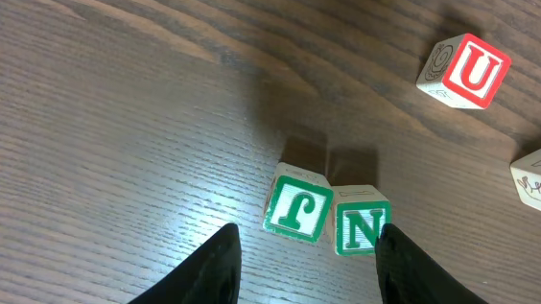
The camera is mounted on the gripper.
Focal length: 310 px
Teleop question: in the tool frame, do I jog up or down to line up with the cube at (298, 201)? down
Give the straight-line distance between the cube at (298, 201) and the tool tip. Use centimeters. 6.2cm
